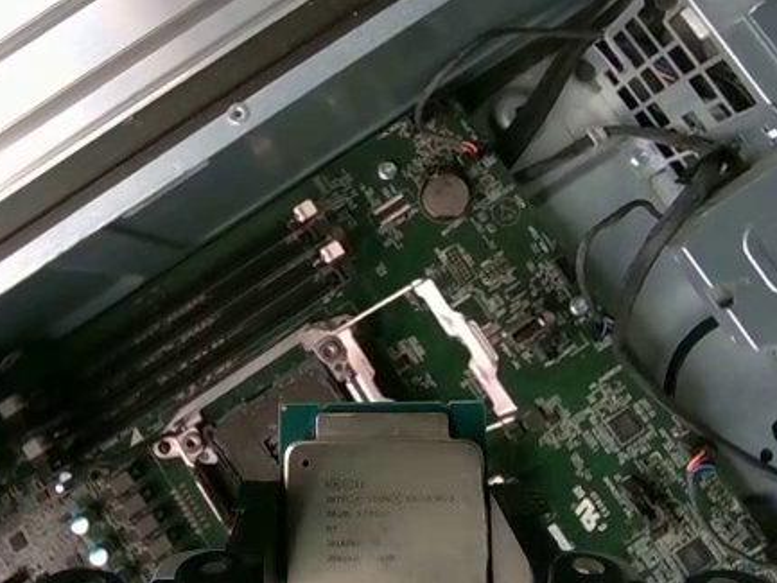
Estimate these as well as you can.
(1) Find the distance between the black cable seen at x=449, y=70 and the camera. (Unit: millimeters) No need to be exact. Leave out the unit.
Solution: 278
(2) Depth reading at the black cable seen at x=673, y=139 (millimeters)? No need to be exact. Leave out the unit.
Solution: 291
